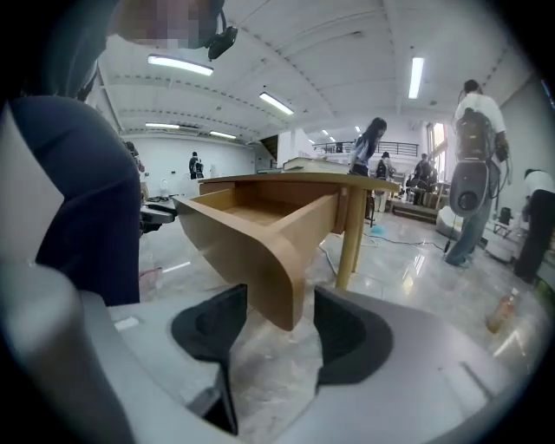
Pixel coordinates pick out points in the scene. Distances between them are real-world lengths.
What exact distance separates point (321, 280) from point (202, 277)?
59.1 centimetres

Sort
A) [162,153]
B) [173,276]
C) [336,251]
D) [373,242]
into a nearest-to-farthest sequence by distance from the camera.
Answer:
1. [173,276]
2. [336,251]
3. [373,242]
4. [162,153]

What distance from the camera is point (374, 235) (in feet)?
3.969

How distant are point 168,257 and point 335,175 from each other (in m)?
0.994

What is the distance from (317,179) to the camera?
0.247 meters

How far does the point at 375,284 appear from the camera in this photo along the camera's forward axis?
1.795 feet

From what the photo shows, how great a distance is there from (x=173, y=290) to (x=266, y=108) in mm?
4885

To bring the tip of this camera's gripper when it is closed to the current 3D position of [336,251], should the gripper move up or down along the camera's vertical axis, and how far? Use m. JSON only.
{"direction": "down", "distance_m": 0.158}

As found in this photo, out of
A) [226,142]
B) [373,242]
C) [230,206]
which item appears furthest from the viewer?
[226,142]

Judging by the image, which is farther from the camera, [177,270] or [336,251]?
[336,251]

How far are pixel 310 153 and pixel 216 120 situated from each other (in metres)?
4.841

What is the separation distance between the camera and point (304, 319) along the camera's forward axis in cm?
39.4

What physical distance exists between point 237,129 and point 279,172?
416.6 cm

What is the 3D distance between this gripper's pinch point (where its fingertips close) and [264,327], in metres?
0.402

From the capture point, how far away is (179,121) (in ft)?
10.910

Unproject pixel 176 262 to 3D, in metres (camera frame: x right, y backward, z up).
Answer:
(-0.619, -0.666, -0.247)

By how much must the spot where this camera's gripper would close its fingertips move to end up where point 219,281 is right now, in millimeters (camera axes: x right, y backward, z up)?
(-271, -461, -231)

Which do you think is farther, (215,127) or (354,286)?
(215,127)

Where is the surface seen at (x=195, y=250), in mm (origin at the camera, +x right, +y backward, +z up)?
(-583, -830, -200)

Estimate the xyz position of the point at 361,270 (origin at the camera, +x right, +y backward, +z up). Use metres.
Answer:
(0.484, -0.667, -0.281)

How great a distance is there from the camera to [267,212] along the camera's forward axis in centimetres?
35.6

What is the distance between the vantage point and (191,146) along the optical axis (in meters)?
4.571

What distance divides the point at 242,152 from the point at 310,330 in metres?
7.417

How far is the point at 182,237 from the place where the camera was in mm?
1020

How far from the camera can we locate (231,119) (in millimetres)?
3938

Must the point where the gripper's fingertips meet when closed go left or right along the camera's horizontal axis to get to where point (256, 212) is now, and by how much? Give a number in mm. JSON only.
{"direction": "left", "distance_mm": 55}

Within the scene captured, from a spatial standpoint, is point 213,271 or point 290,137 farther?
point 290,137
